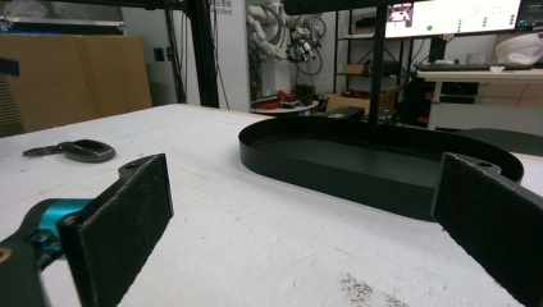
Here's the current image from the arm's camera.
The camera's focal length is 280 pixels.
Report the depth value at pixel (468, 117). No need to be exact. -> Estimated at 64 inches.
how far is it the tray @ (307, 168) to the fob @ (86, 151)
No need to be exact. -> Roughly 12 inches.
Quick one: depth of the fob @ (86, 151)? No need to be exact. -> About 14 inches from the camera.
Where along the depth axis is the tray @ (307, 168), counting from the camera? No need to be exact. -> Close to 11 inches.
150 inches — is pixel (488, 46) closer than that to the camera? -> yep
